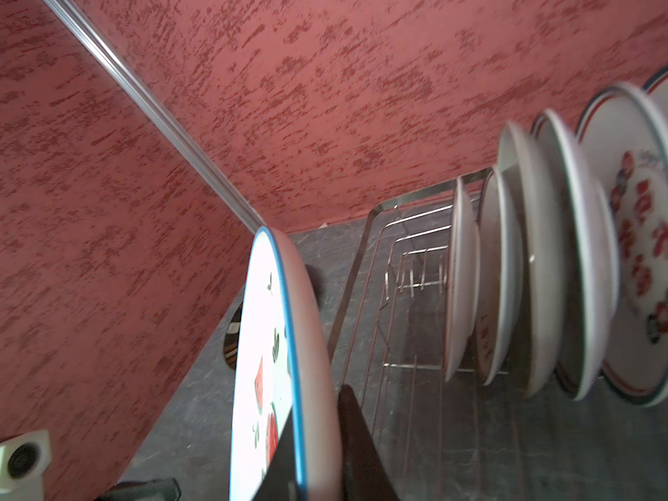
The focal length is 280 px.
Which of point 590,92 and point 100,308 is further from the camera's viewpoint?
point 100,308

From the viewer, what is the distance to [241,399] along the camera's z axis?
23.0 centimetres

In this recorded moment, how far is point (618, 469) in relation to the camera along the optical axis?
0.722ft

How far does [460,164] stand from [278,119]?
0.357m

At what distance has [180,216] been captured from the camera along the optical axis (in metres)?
0.702

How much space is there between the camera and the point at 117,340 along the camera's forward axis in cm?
57.6

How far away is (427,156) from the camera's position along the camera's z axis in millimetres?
505

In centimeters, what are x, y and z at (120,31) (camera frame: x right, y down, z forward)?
(-44.2, -42.5, 54.9)

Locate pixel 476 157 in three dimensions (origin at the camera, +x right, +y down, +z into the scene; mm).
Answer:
(235, -144, 475)

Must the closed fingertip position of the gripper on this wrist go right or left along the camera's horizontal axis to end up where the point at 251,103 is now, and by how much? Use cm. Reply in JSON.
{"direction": "left", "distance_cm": 16.4}

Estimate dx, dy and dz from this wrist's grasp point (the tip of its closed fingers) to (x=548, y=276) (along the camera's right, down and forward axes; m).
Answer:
(0.117, -0.036, 0.057)

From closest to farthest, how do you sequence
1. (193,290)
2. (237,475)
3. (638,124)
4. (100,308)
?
(638,124)
(237,475)
(100,308)
(193,290)

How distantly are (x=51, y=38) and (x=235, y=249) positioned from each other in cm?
56.5

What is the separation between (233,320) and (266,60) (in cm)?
48.5

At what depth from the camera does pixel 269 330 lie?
17.8 cm

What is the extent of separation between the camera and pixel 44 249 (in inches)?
19.81

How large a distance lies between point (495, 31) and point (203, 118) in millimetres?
585

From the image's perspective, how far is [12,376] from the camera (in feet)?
1.506

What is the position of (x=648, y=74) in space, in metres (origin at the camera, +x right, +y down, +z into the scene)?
(0.359, -0.189, 0.336)

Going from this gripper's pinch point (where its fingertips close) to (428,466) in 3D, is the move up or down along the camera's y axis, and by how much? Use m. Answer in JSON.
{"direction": "down", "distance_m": 0.146}

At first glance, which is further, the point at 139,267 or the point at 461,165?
the point at 139,267

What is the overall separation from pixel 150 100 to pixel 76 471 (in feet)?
2.417

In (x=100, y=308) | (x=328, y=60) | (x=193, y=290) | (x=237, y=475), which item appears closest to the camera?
(x=237, y=475)

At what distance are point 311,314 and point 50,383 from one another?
69.1cm

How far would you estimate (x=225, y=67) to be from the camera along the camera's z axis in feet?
1.705

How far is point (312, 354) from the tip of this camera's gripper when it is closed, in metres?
0.031
